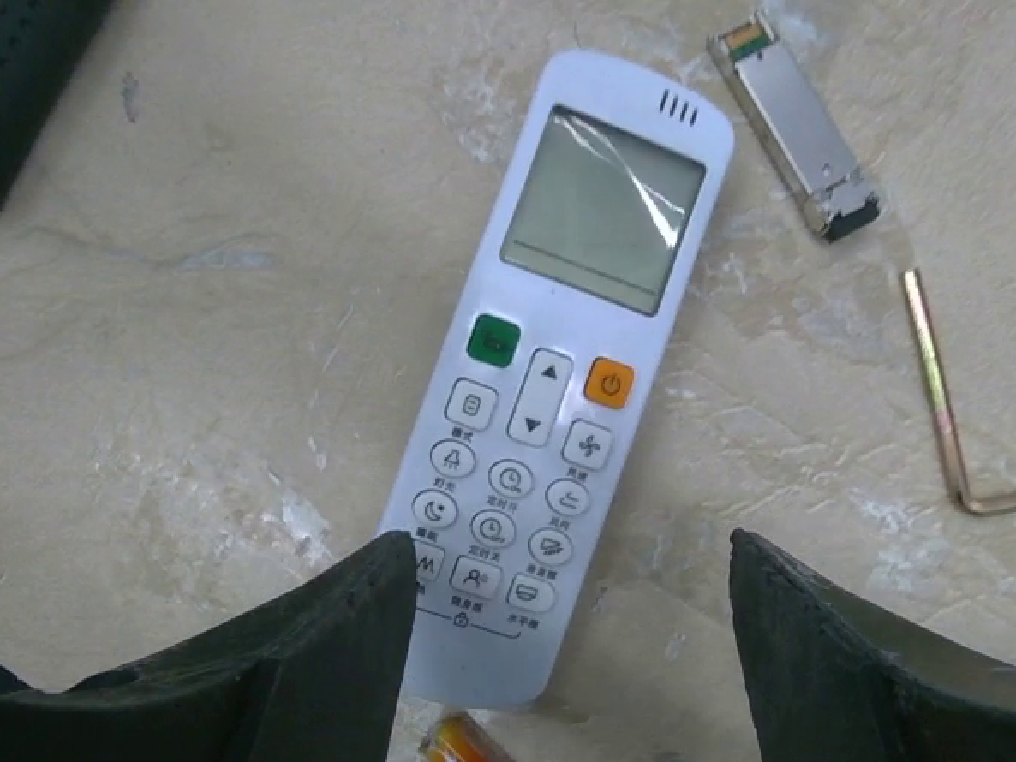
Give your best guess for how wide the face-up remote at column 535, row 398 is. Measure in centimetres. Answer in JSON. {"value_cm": 4}
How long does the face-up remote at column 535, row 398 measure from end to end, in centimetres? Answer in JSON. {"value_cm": 15}
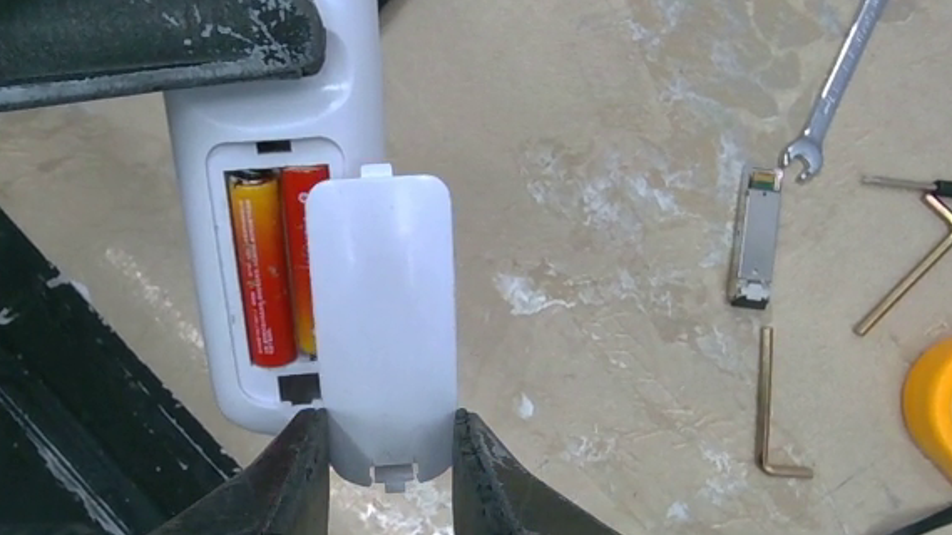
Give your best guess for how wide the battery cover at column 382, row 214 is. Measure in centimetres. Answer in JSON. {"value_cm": 3}
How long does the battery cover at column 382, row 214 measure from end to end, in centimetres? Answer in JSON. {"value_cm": 7}
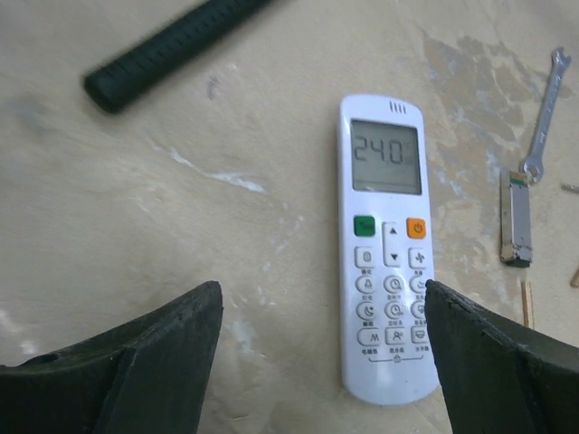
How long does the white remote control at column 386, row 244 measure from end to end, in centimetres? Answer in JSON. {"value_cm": 14}
